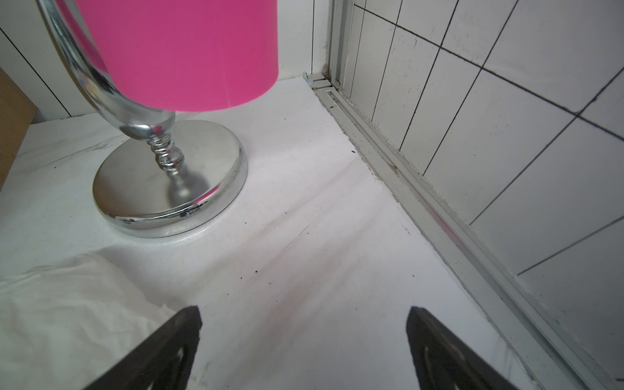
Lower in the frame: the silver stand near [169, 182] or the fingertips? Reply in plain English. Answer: The fingertips are lower in the frame.
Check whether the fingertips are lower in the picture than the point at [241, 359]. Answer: No.
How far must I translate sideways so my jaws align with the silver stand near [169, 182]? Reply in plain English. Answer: Something like 13.5 centimeters left.
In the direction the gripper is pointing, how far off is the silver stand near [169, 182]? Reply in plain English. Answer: 13.4 centimeters forward.
